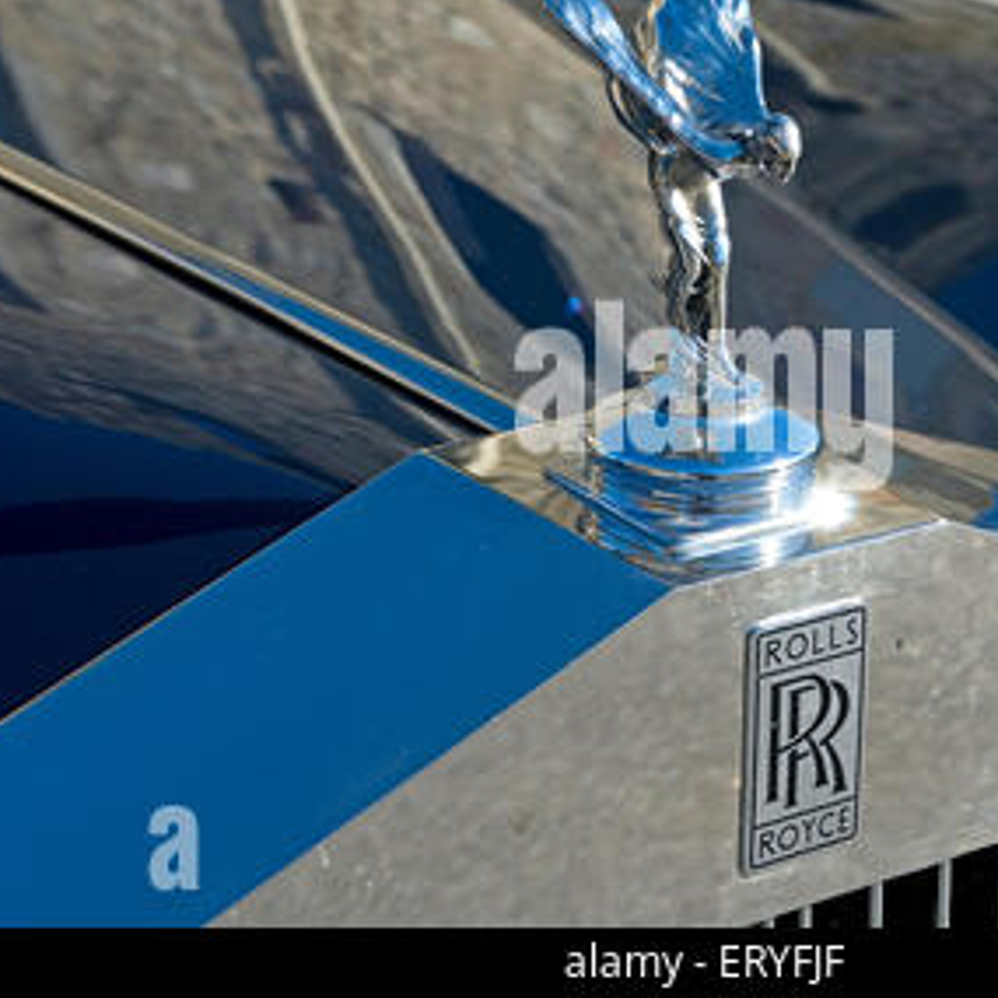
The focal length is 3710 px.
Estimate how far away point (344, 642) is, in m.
0.787
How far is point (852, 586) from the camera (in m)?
0.806
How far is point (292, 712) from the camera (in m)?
0.773
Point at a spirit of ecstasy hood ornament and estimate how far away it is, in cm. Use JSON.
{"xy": [688, 173], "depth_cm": 83.0}
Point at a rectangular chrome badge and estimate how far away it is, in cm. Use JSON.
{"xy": [803, 733], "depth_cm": 80.6}
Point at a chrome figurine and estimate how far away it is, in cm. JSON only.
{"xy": [688, 120], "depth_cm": 82.3}
